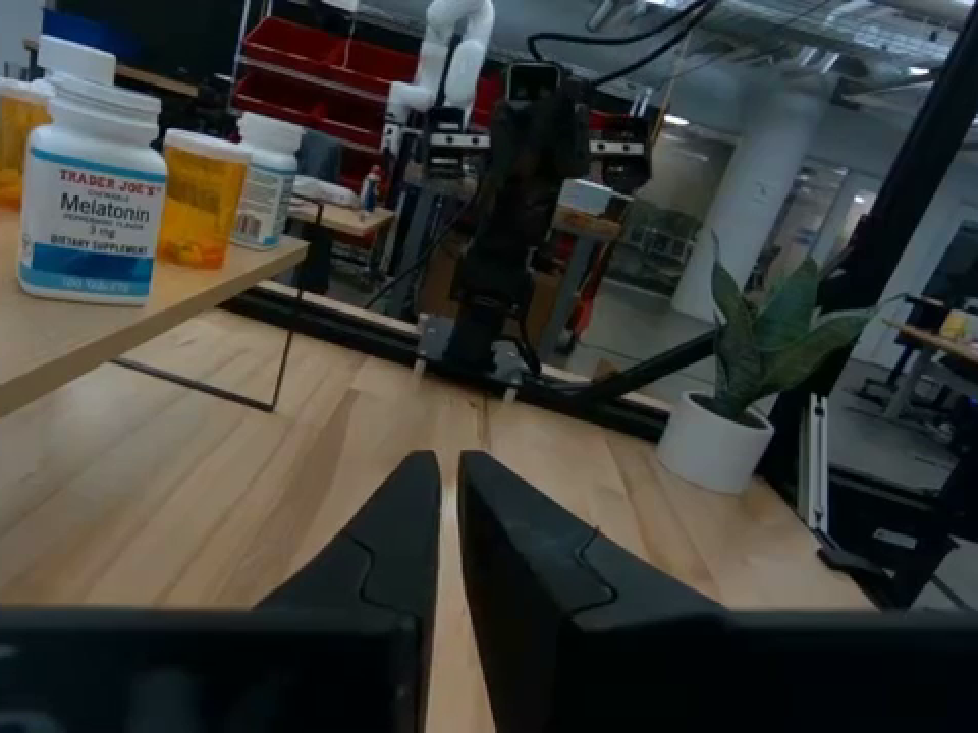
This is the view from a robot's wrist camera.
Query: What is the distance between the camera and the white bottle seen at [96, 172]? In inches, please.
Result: 9.4 inches.
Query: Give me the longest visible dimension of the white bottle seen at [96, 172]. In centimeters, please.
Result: 7.9 centimeters.
